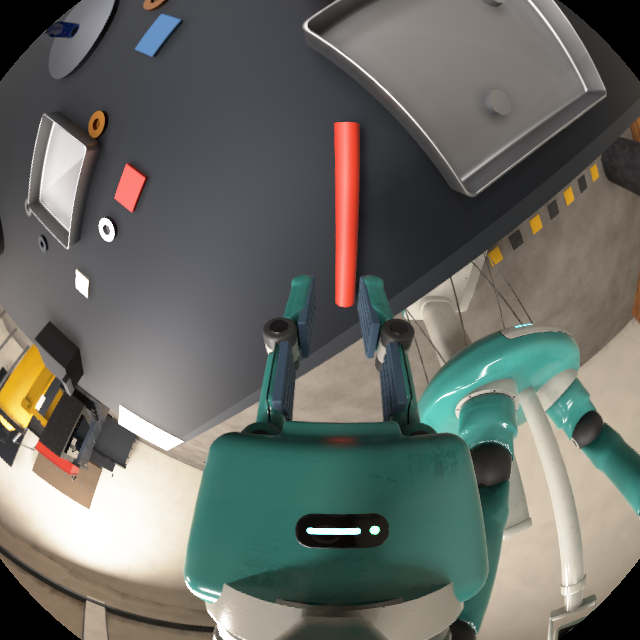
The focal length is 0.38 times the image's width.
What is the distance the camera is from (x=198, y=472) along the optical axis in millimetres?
4961

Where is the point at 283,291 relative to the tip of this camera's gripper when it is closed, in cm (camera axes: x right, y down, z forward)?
(-6.1, -3.2, 19.6)

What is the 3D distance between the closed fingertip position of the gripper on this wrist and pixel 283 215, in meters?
0.179

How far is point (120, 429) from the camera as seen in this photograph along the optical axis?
3.441 m

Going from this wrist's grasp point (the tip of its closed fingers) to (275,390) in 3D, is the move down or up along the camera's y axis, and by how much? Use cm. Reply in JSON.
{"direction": "down", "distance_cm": 3.2}

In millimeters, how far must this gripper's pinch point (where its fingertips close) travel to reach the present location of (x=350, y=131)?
177

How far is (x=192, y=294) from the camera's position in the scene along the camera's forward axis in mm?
342

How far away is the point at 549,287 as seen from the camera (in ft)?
3.814

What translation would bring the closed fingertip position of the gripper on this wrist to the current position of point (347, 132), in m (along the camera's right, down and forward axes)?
(0.016, -0.170, 0.043)

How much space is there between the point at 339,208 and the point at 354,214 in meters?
0.017

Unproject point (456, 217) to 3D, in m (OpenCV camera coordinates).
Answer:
(0.168, -0.126, 0.245)

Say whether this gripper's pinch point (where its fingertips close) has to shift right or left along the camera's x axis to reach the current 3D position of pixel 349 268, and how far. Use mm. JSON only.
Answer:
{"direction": "right", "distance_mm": 25}

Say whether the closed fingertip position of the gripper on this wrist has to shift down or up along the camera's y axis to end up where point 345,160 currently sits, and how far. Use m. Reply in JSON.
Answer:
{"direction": "up", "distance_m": 0.147}

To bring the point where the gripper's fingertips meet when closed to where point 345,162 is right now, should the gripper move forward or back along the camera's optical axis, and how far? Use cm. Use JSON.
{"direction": "forward", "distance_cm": 6.3}

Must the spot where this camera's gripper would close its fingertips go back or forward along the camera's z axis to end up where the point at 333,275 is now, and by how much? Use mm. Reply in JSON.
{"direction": "forward", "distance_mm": 176}

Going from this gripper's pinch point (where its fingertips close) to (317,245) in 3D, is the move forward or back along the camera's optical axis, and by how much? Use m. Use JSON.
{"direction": "forward", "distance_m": 0.150}

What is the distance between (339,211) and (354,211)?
16 mm

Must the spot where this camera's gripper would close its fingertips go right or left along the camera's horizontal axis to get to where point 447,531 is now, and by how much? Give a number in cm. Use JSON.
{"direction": "right", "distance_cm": 1.7}

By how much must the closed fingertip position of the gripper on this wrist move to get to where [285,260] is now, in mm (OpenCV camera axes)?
(-54, -69, 165)

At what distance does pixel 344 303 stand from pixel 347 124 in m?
0.211
